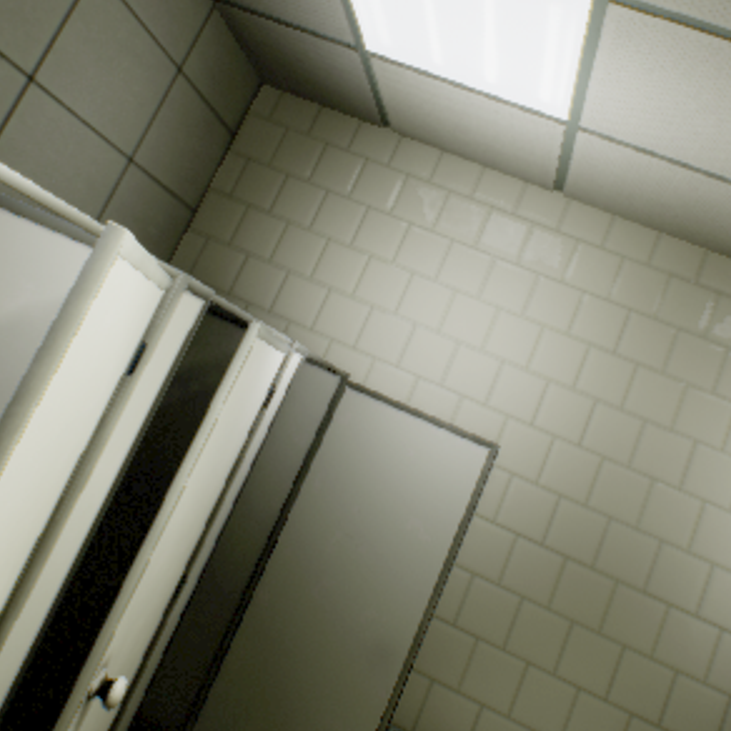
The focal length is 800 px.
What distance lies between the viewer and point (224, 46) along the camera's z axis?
12.9ft

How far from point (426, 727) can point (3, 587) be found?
2770 mm

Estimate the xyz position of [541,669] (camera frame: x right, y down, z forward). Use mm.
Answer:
(833, 1370, 3912)

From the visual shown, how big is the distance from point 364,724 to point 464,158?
8.95 feet

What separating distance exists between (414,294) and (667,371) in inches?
52.8

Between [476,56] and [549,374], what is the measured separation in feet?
5.58

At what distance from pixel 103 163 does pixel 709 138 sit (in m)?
2.52

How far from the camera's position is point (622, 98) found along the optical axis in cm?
285

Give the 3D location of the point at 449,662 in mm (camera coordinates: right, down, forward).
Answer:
(411, 1349, 3985)

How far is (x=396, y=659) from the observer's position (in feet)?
11.9

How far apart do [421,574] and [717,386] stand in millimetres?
1705

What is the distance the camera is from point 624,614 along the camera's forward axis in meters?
3.88

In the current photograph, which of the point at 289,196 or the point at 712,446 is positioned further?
the point at 289,196

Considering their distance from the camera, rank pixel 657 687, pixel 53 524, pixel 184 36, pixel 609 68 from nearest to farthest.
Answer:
pixel 53 524 → pixel 609 68 → pixel 184 36 → pixel 657 687

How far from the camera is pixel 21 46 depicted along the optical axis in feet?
9.01

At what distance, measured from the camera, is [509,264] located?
414 centimetres

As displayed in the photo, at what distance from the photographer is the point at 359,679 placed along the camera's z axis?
144 inches

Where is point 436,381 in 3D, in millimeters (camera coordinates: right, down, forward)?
(377, 59, 4138)

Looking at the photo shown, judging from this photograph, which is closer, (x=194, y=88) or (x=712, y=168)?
(x=712, y=168)

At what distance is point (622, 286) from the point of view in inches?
159

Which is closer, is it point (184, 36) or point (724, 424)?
point (184, 36)

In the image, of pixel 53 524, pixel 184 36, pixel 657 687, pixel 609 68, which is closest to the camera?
pixel 53 524

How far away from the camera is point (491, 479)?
159 inches
